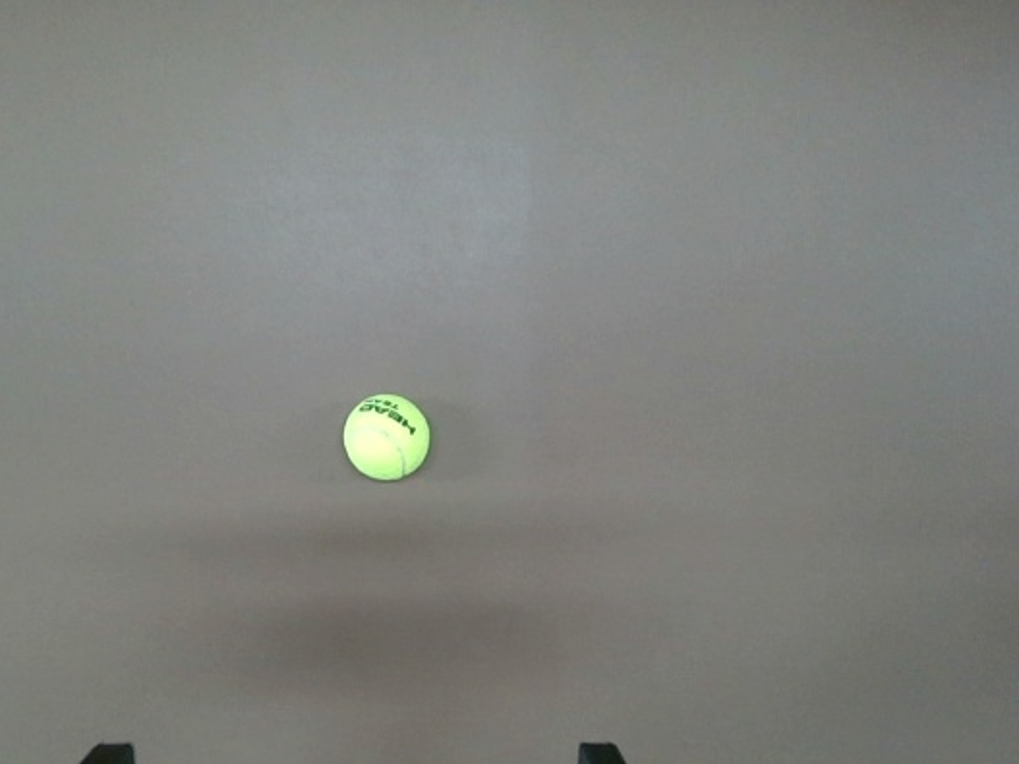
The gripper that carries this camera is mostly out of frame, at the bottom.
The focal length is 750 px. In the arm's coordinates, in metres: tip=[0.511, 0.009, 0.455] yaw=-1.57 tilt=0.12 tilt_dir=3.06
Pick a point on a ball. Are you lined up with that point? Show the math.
Ball: at (385, 438)
Going straight down, the gripper lands at: (397, 446)
Error right in the picture ≈ -0.009 m
Error up in the picture ≈ 0.006 m
Picture right, in the arm's axes = (cos(yaw), sin(yaw)) = (cos(-1.57), sin(-1.57)) = (0.001, -1.000)
Picture up, in the arm's axes = (-sin(yaw), cos(yaw)) = (1.000, 0.001)
Move = error right × picture right + error up × picture up = -0.009 × (0.001, -1.000) + 0.006 × (1.000, 0.001) = (0.006, 0.009) m
New position = tip + move = (0.511, 0.009) + (0.006, 0.009) = (0.517, 0.018) m
Length of the move = √(0.006² + 0.009²) = 0.011 m
Lined up (within 0.02 m)? 0.011 < 0.02, so yes
